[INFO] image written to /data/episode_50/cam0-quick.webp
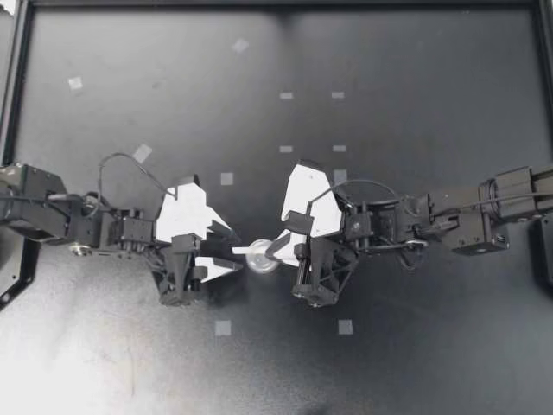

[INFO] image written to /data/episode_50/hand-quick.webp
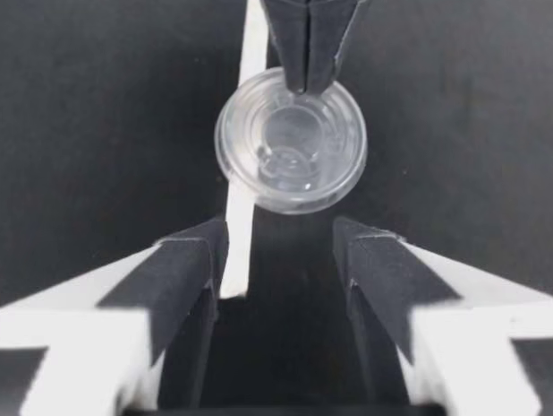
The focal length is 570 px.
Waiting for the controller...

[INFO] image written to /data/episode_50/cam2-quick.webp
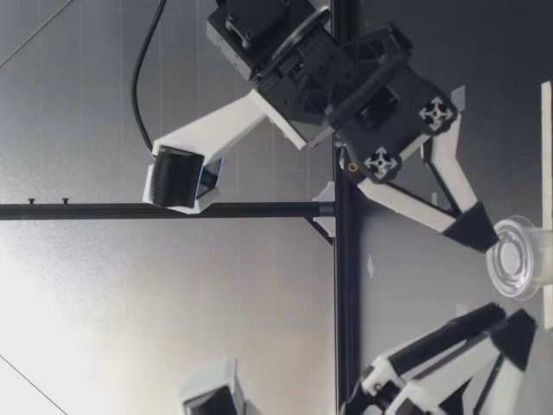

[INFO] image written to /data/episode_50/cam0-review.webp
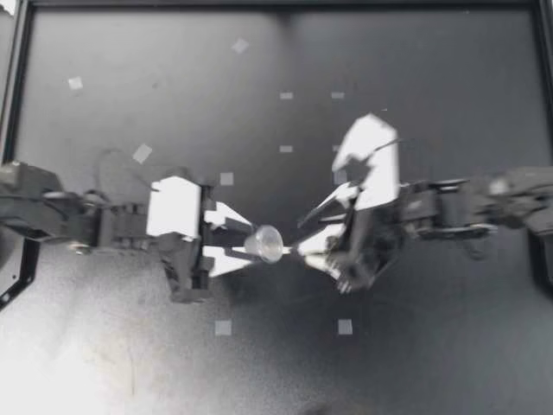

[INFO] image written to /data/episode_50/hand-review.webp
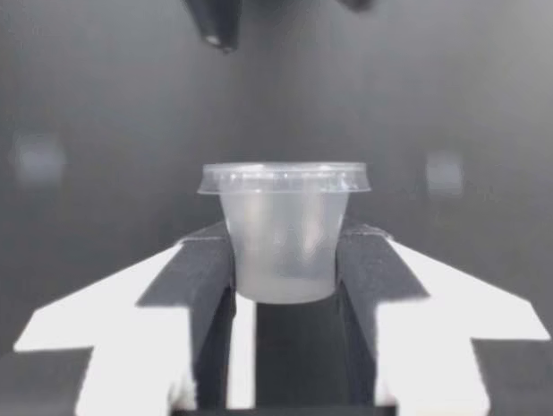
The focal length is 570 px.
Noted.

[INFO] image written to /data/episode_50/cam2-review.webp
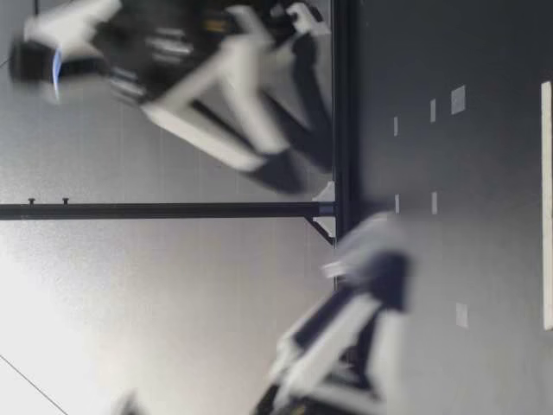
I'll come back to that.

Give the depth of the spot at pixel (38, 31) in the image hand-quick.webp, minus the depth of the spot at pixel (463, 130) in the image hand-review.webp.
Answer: -11.2 centimeters
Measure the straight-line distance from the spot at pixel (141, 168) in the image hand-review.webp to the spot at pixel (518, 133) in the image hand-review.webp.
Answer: About 20.7 centimeters
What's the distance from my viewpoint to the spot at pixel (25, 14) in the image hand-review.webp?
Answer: About 35.5 centimeters
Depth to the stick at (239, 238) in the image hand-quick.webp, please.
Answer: About 18.9 centimeters
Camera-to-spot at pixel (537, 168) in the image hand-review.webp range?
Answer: About 30.3 centimeters
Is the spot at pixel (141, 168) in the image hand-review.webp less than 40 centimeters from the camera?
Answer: Yes
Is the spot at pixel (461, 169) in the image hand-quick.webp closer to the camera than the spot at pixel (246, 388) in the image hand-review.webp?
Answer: Yes
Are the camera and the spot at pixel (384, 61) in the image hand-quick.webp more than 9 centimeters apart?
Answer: Yes
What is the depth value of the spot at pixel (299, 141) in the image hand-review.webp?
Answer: About 31.0 centimeters
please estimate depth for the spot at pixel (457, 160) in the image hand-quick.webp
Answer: About 20.2 centimeters
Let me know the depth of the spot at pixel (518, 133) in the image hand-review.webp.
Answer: About 31.6 centimeters
